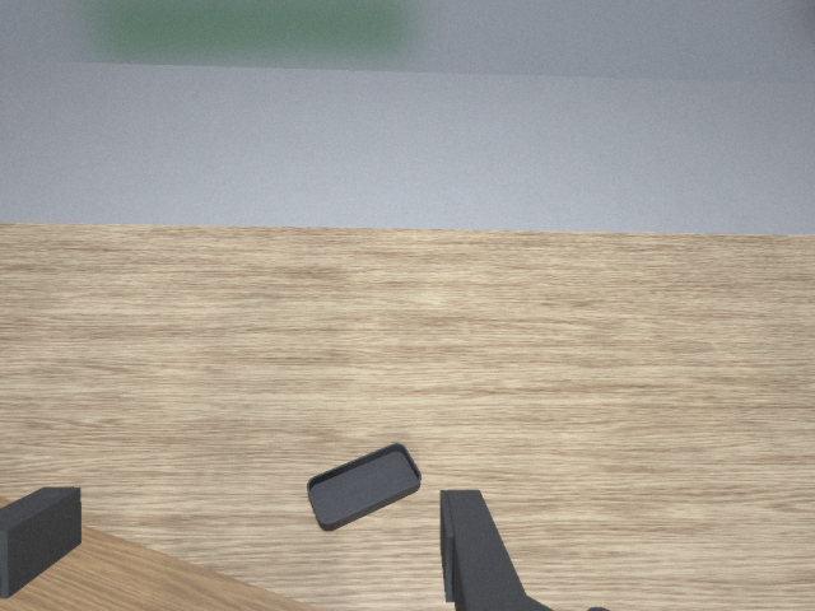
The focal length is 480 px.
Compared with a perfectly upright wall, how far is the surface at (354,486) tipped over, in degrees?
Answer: 90
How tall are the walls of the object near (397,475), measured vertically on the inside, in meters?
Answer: 0.009
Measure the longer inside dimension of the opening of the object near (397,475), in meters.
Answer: 0.078
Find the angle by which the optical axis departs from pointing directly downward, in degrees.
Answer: 51
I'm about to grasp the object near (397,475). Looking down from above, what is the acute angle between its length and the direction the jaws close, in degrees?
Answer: 28
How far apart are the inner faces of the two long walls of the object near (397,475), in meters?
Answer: 0.037
